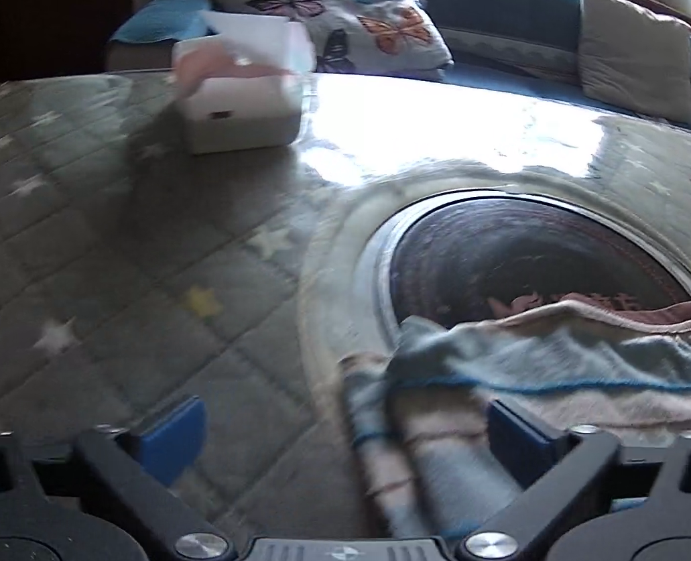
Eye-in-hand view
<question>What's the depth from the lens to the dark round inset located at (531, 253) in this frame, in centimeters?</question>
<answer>31.1 cm</answer>
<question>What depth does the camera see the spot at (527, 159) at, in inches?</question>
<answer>16.1 in</answer>
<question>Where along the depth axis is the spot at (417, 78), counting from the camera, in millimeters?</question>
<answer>1406 mm</answer>
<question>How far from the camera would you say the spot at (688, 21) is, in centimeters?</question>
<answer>195.1 cm</answer>
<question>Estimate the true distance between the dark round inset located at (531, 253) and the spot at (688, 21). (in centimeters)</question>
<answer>276.5 cm</answer>
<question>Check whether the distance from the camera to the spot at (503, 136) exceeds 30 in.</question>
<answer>No</answer>
